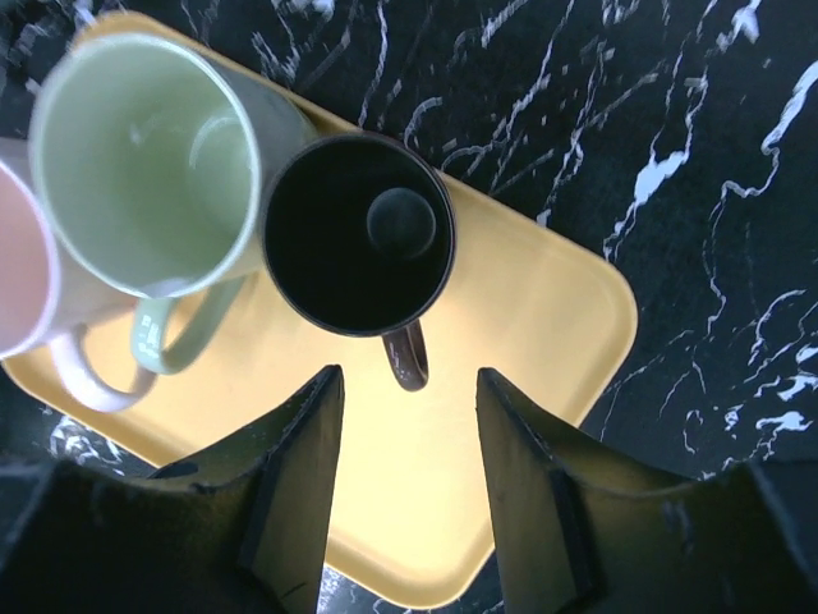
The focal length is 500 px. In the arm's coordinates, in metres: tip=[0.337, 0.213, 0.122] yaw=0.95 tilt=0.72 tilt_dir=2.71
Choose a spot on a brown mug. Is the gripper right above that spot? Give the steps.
Brown mug: at (359, 223)
Where the gripper would land: (429, 343)
Error right in the image ≈ -0.039 m
Error up in the image ≈ 0.046 m
Image right, in the arm's axes = (cos(yaw), sin(yaw)) = (cos(0.95), sin(0.95)) = (0.582, 0.813)
Image up, in the arm's axes = (-sin(yaw), cos(yaw)) = (-0.813, 0.582)
Move = error right * image right + error up * image up = -0.039 * (0.582, 0.813) + 0.046 * (-0.813, 0.582) = (-0.060, -0.005) m
Goal = tip + move = (0.337, 0.213) + (-0.060, -0.005) = (0.277, 0.208) m
Length of the move = sqrt((-0.060)^2 + (-0.005)^2) = 0.060 m
Lined up (within 0.02 m)? 0.060 >= 0.02, so no
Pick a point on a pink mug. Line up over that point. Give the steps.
Pink mug: at (53, 299)
Where the gripper would land: (429, 343)
Error right in the image ≈ -0.138 m
Error up in the image ≈ 0.019 m
Image right, in the arm's axes = (cos(yaw), sin(yaw)) = (cos(0.95), sin(0.95)) = (0.582, 0.813)
Image up, in the arm's axes = (-sin(yaw), cos(yaw)) = (-0.813, 0.582)
Move = error right * image right + error up * image up = -0.138 * (0.582, 0.813) + 0.019 * (-0.813, 0.582) = (-0.096, -0.101) m
Goal = tip + move = (0.337, 0.213) + (-0.096, -0.101) = (0.241, 0.112) m
Length of the move = sqrt((-0.096)^2 + (-0.101)^2) = 0.139 m
Lined up before moving (within 0.02 m)? 0.139 >= 0.02, so no
